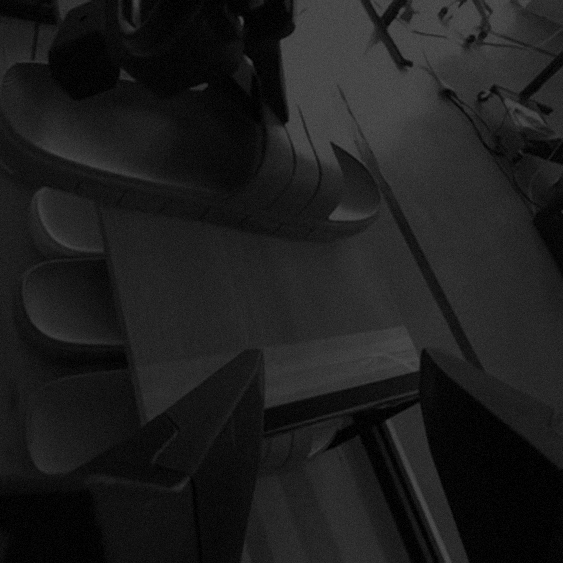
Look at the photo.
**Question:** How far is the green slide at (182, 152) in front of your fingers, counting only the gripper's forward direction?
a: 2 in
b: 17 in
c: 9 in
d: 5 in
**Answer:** c

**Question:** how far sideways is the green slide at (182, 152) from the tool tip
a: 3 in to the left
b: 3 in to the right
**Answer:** a

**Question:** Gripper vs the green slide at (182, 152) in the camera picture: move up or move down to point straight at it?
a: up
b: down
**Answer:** a

